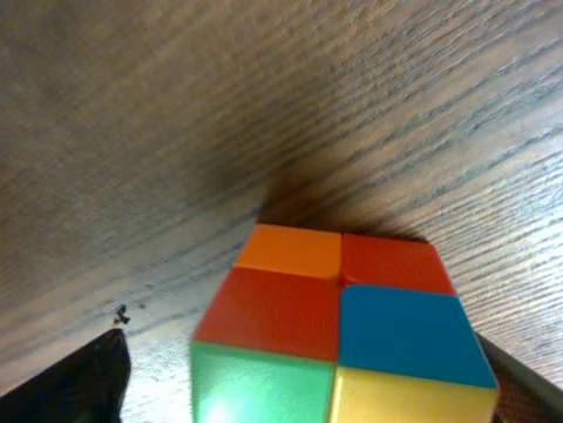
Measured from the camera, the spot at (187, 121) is 10.0 cm away.
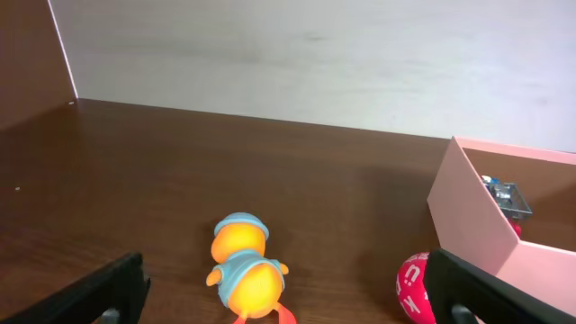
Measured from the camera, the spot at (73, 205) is 37.9 cm away.
